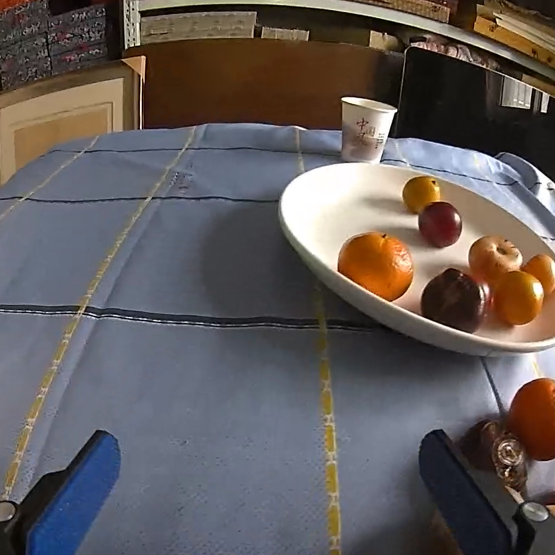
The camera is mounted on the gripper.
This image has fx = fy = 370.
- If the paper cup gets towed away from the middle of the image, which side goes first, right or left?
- Right.
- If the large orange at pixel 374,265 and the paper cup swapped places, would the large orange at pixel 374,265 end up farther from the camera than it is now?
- Yes.
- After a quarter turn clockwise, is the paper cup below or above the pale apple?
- Above.
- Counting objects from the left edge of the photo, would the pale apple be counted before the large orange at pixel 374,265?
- No.
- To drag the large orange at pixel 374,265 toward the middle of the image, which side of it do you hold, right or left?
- Left.
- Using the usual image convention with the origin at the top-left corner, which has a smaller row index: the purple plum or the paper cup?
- The paper cup.
